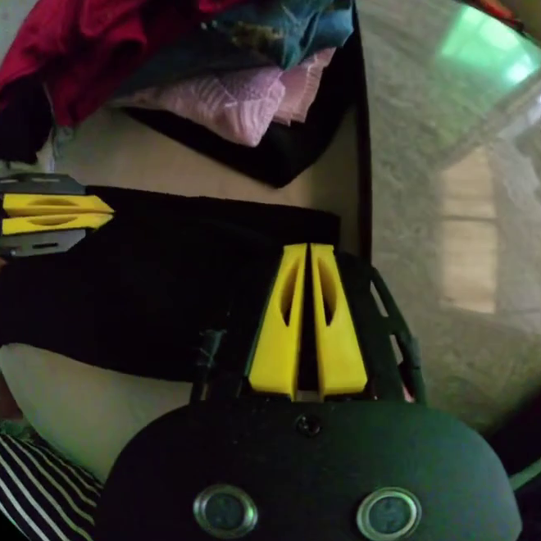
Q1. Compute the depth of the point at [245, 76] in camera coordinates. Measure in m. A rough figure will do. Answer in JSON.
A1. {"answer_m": 0.17}

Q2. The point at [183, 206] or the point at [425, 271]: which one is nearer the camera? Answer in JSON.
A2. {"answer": "point at [425, 271]"}

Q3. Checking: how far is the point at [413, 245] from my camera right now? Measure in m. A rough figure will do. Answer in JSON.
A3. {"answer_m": 0.14}

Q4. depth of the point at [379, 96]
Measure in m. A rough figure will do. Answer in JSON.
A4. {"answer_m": 0.14}

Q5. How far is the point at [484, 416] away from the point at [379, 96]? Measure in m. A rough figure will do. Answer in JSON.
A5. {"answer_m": 0.32}

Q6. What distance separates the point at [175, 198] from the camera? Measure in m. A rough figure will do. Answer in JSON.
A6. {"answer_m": 0.22}

